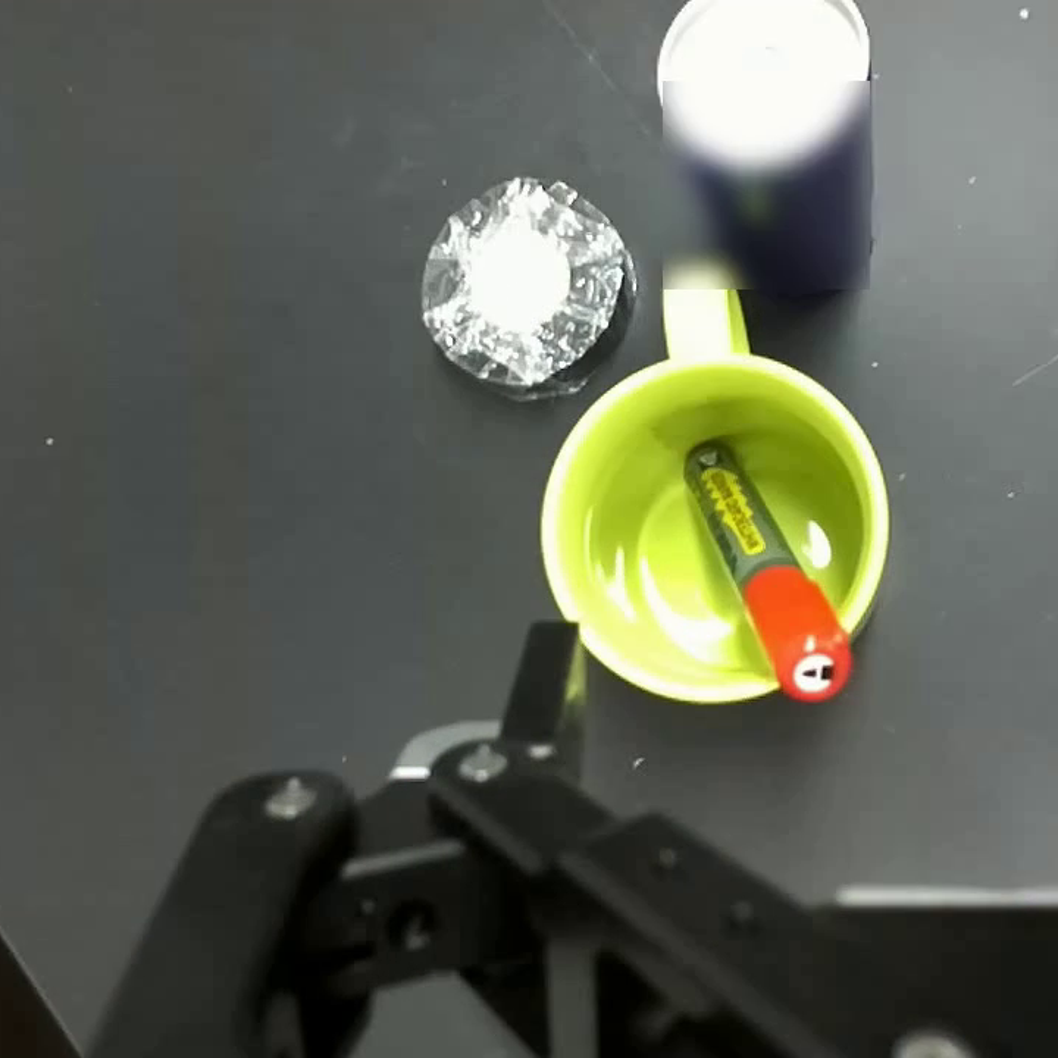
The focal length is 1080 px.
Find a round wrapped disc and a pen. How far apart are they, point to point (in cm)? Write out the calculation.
Round wrapped disc: pixel (525, 288), depth: about 36.5 cm
Pen: pixel (767, 572), depth: about 28.1 cm
Difference across the image: about 12.0 cm
Depth difference = 36.5 - 28.1 = 8.4 cm
Distance = sqrt(difference across the image^2 + depth difference^2) = sqrt(12.0^2 + 8.4^2) = 14.6 cm
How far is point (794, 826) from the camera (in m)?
0.35
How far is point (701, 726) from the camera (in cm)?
35.8
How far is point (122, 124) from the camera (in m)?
0.43
